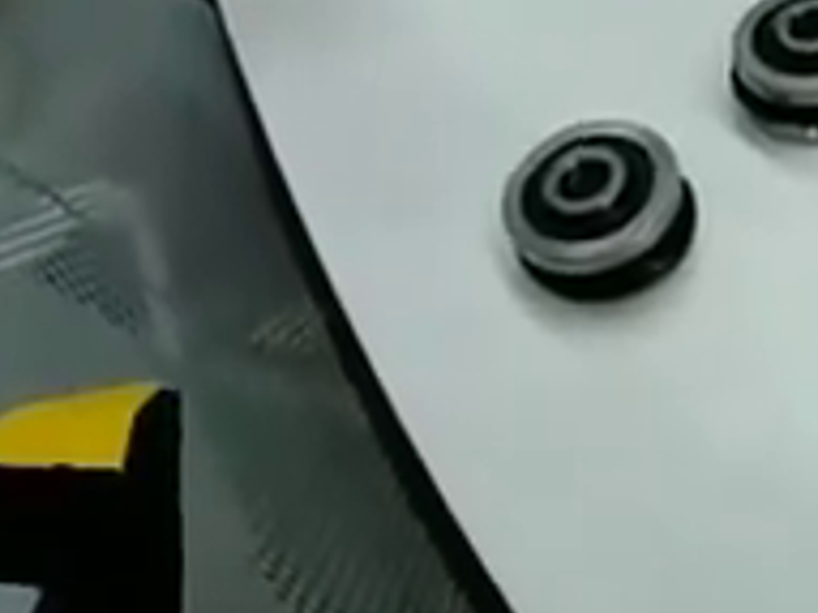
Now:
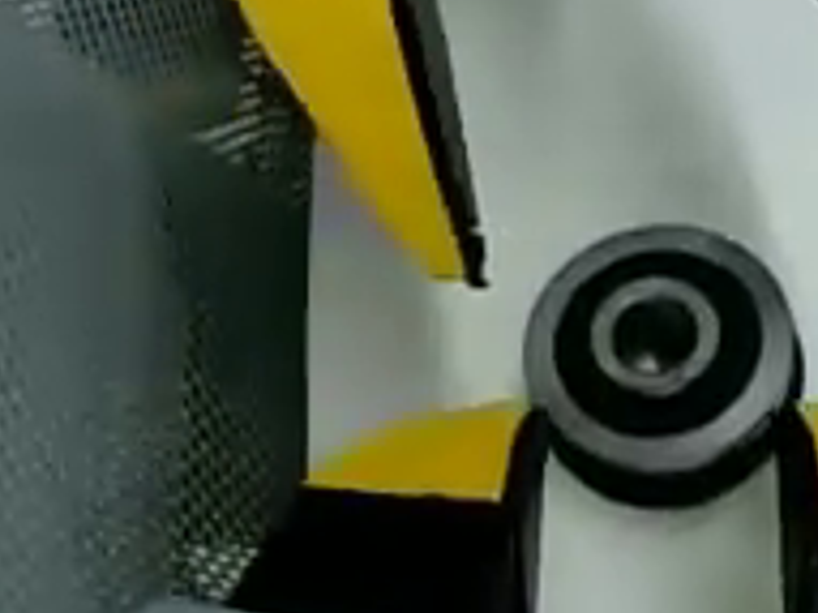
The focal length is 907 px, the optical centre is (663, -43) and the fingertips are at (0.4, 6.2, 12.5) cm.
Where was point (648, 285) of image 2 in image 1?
[573, 155]
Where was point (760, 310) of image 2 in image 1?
[647, 148]
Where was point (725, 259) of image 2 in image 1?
[610, 128]
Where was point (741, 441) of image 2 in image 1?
[663, 215]
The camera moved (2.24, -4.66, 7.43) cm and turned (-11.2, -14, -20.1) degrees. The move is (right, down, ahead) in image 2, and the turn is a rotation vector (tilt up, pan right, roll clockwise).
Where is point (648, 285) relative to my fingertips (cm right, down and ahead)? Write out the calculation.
Same point in image 1: (573, 155)
Lens distortion: small
Corrected for the turn = (573, 155) rotated by (11.2, 14, 20.1) degrees = (761, -26)
Parallax in y = -26 - 285 = -311 px
Pixels from centre = -26 - (-43) = 17 px
Depth = (focal length · move down - pixels from centre · move ahead) / parallax = (907 · (-4.66) - 17 · 7.43) / (-311) = (-4226.62 - 126.31) / (-311) = -4352.93 / (-311) = 14.0 cm
Right of the camera ≈ -0.2 cm
Down from the camera ≈ 5.3 cm
From the fingertips = (right, down, depth) - fingertips = (-0.2, 5.3, 14.0) - (0.4, 6.2, 12.5) = (-0.6, -0.9, 1.5) cm
Is that point where the fingertips would close? maybe
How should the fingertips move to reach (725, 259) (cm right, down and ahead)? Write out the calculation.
Same point in image 1: (610, 128)
Lens distortion: small
Corrected for the turn = (610, 128) rotated by (11.2, 14, 20.1) degrees = (804, -37)
Parallax in y = -37 - 259 = -296 px
Pixels from centre = -37 - (-43) = 6 px
Depth = (focal length · move down - pixels from centre · move ahead) / parallax = (907 · (-4.66) - 6 · 7.43) / (-296) = (-4226.62 - 44.58) / (-296) = -4271.2 / (-296) = 14.4 cm
Right of the camera ≈ 1.0 cm
Down from the camera ≈ 5.0 cm
From the fingertips = (right, down, depth) - fingertips = (1.0, 5.0, 14.4) - (0.4, 6.2, 12.5) = (0.6, -1.2, 1.9) cm
Is that point where the fingertips would close? no
